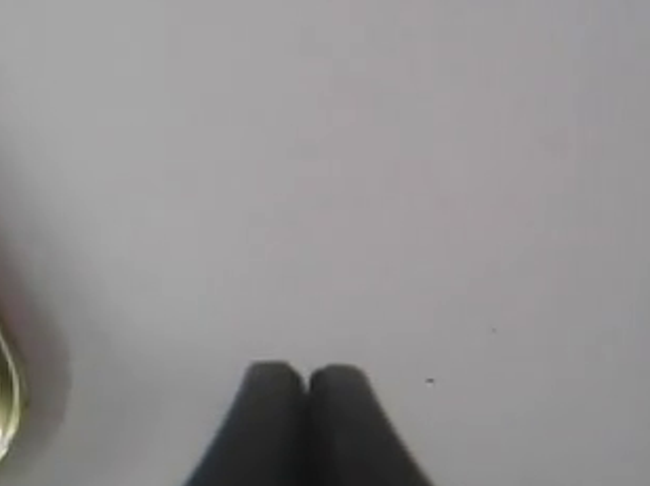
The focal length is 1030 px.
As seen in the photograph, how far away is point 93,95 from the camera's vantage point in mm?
248

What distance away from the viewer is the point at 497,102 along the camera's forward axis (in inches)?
9.89

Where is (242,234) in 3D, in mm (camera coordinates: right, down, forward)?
(-20, -2, 252)

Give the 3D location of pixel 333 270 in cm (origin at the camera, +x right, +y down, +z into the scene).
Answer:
(0.2, 0.7, 25.3)

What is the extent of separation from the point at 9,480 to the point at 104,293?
0.052 meters

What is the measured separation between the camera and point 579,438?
0.848 ft

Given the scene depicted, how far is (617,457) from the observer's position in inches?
10.20

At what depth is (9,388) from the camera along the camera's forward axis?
9.89 inches

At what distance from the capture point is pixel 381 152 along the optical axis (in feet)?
0.825

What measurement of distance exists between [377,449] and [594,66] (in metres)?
0.170

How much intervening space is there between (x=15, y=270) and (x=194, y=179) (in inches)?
1.92

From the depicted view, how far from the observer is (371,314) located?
0.254 meters

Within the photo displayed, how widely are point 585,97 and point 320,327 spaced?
85 millimetres

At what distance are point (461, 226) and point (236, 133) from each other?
0.059 meters

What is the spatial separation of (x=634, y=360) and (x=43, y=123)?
15.5 cm

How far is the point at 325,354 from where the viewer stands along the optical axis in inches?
10.04

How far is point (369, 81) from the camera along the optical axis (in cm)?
25.0

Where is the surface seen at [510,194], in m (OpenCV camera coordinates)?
(0.045, -0.012, 0.253)
